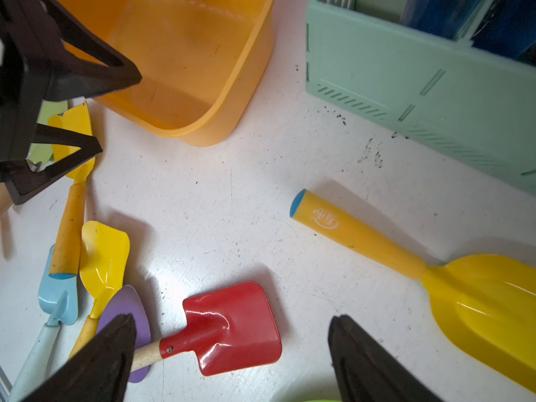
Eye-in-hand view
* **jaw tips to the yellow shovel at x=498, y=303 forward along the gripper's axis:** 5.0cm
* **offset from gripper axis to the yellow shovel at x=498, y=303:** 18.3cm to the right, then 4.3cm down
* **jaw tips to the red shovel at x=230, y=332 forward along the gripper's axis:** 7.4cm
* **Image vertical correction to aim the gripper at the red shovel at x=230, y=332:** down
